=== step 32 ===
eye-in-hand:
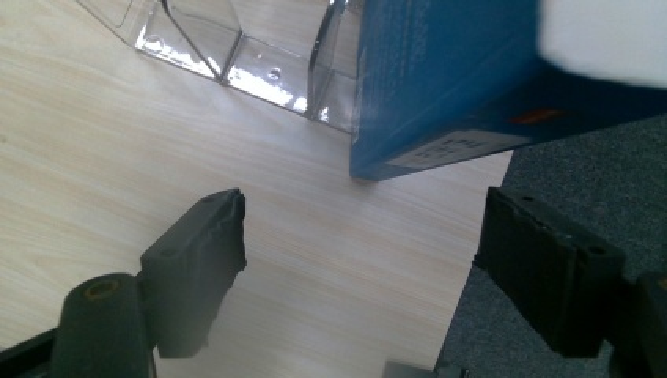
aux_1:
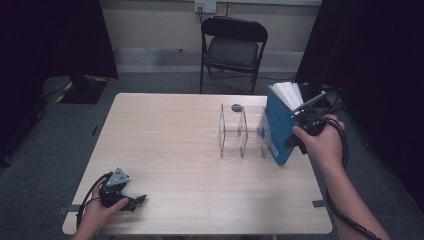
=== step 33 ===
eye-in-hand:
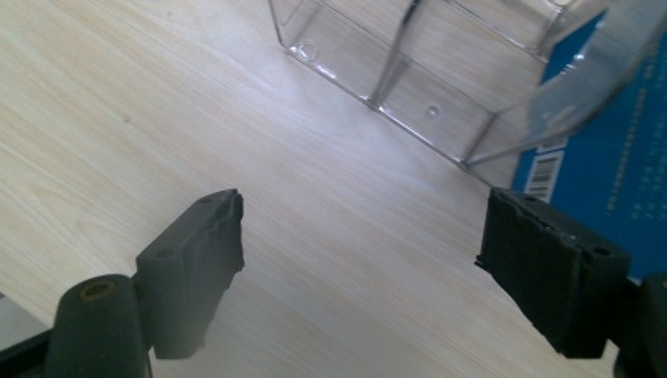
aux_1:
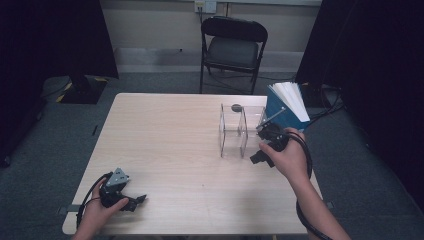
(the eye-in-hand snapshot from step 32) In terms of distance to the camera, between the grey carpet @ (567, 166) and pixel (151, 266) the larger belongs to the grey carpet @ (567, 166).
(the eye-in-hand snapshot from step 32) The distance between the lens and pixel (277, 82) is 28.4 cm.
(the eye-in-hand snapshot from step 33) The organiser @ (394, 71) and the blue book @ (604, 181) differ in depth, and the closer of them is the blue book.
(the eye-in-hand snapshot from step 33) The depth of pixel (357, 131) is 24.7 cm.
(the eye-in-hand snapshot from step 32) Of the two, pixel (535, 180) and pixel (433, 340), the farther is pixel (535, 180).
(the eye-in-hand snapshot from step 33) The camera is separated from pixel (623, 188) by 14.8 cm.
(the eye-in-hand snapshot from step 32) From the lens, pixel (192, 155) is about 28.0 cm away.
